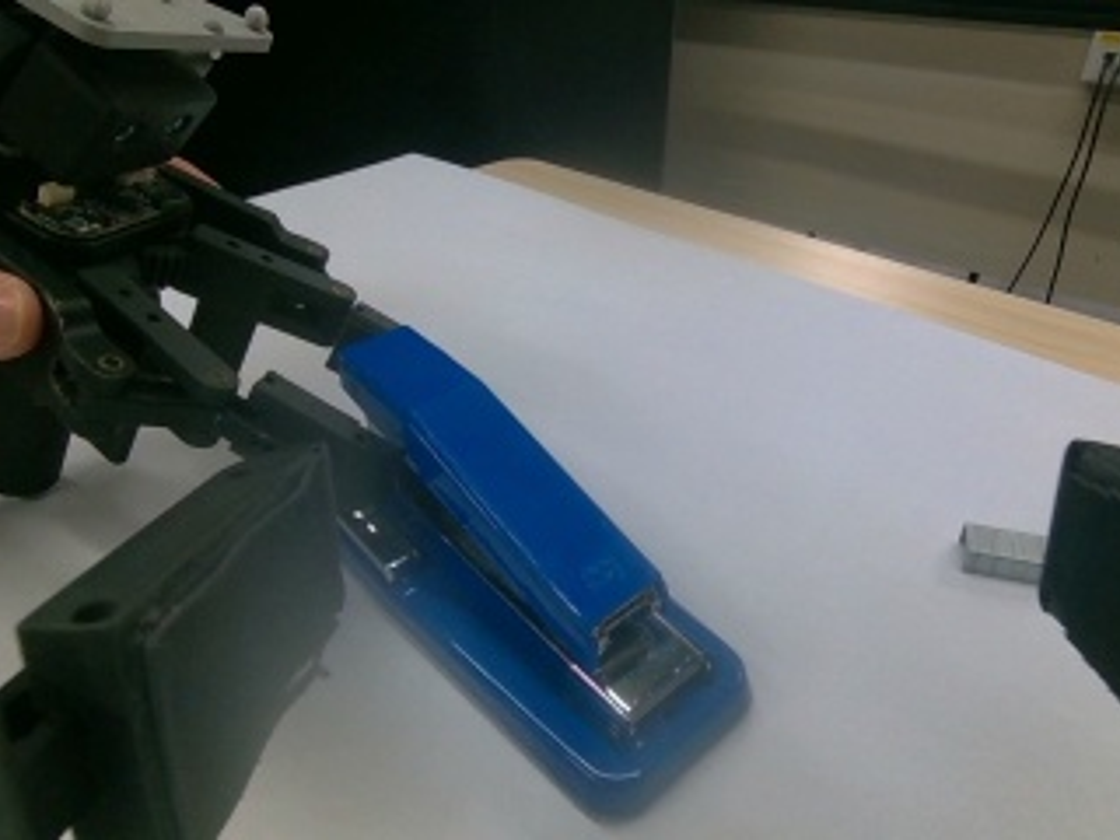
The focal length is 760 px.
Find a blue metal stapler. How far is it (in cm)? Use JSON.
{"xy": [495, 558], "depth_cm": 18.0}
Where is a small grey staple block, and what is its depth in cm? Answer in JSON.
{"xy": [1002, 551], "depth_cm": 21.2}
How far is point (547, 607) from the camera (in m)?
0.169
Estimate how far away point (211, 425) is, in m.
0.186
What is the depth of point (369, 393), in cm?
20.2
